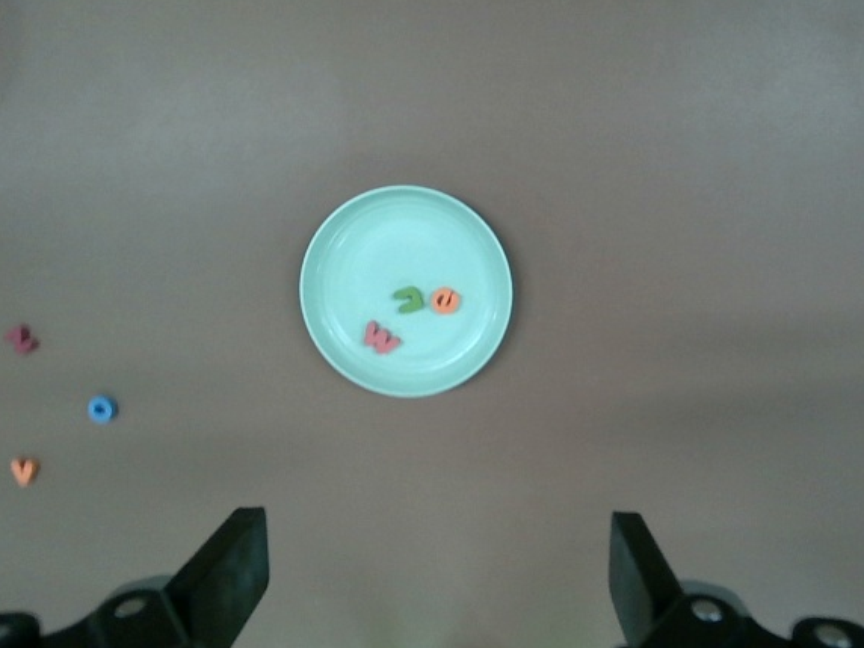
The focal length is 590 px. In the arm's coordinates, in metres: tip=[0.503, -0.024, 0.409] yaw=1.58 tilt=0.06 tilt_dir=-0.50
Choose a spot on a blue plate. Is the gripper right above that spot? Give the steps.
Blue plate: pixel (390, 240)
Where the gripper would land: (479, 304)
Offset right in the image ≈ -0.083 m
Offset up in the image ≈ 0.061 m
Image right, in the arm's axes = (cos(yaw), sin(yaw)) = (cos(1.58), sin(1.58)) = (-0.009, 1.000)
Image up, in the arm's axes = (-sin(yaw), cos(yaw)) = (-1.000, -0.009)
Move = offset right · image right + offset up · image up = -0.083 · (-0.009, 1.000) + 0.061 · (-1.000, -0.009) = (-0.060, -0.084) m
Target = tip + move = (0.503, -0.024) + (-0.060, -0.084) = (0.443, -0.108) m
Distance to move = √((-0.060)² + (-0.084)²) = 0.103 m
Lined up (within 0.02 m)? 0.103 ≥ 0.02, so no
